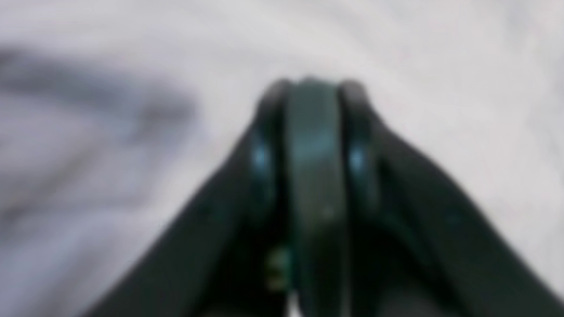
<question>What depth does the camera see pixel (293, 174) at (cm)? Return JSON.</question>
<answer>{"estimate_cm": 9.2}</answer>
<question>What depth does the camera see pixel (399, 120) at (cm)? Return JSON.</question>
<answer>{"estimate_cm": 16.3}</answer>
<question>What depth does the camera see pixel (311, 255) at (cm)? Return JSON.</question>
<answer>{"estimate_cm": 9.2}</answer>
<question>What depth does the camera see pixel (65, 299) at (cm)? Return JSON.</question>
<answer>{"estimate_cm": 14.4}</answer>
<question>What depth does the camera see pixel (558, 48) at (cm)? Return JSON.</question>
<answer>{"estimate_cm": 17.5}</answer>
